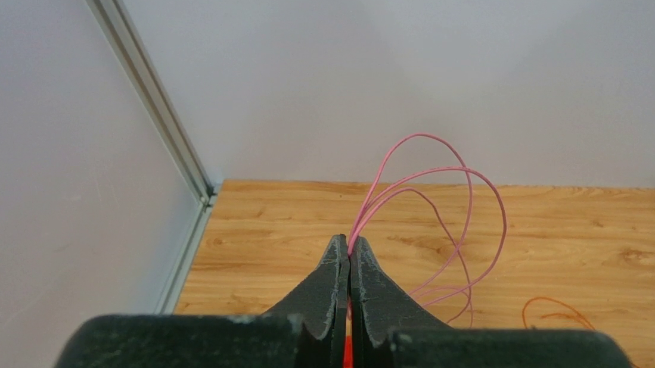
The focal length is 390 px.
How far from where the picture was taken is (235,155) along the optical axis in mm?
749

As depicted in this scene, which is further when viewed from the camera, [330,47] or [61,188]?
[330,47]

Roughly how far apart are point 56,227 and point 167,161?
0.248 m

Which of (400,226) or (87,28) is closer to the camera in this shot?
(87,28)

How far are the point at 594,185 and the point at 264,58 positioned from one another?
24.95 inches

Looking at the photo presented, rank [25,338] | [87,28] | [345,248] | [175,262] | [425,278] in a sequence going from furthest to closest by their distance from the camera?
1. [175,262]
2. [425,278]
3. [87,28]
4. [25,338]
5. [345,248]

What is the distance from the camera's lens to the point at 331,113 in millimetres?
647

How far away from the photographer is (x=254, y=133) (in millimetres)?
701

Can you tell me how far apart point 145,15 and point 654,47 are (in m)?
0.697

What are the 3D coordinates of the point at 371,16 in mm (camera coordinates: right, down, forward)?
(60, -222, 520)

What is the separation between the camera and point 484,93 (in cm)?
58.1

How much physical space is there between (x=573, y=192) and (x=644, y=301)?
0.223 metres

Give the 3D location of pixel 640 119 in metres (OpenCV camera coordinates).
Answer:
(0.495, -0.102, 0.579)

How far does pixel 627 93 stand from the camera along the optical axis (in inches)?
21.59

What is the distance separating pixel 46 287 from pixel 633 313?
31.11 inches

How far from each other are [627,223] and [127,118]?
0.845 metres

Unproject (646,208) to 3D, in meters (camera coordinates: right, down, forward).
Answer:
(0.575, 0.043, 0.652)

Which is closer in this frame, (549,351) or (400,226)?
(549,351)

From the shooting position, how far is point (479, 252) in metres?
0.633

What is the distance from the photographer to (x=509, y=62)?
1.773ft

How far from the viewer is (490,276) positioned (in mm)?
600

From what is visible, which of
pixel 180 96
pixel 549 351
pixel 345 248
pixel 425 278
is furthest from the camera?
pixel 180 96

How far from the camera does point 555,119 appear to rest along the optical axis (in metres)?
0.599
